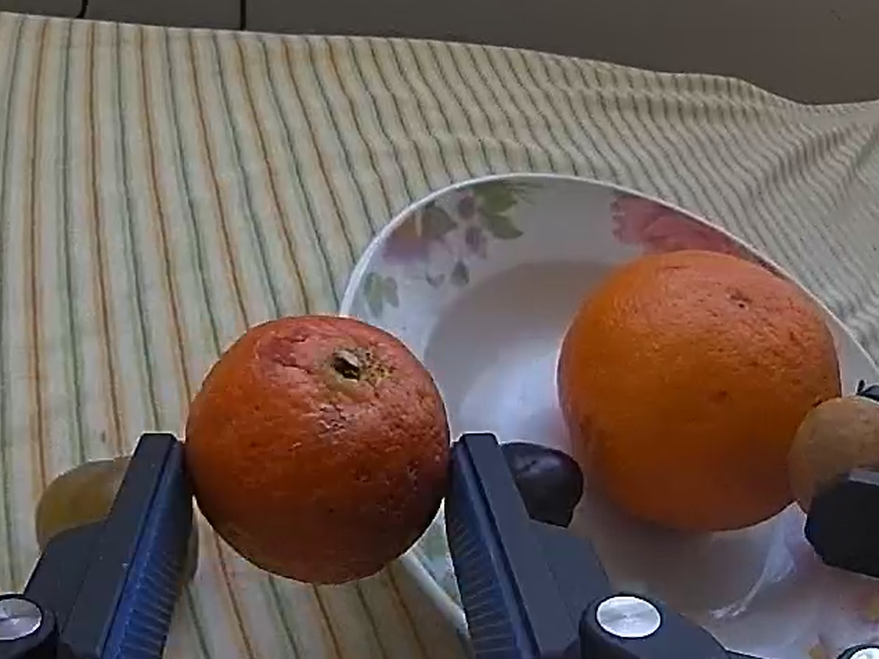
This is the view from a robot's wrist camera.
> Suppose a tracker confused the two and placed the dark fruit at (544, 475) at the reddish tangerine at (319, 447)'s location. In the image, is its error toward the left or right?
left
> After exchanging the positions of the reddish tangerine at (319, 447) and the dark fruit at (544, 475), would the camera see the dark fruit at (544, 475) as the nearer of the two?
yes
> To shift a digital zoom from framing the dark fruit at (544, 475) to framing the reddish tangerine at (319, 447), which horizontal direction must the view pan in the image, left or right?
left
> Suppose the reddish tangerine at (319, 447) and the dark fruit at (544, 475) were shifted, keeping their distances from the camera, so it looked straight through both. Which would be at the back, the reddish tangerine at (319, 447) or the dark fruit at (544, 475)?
the dark fruit
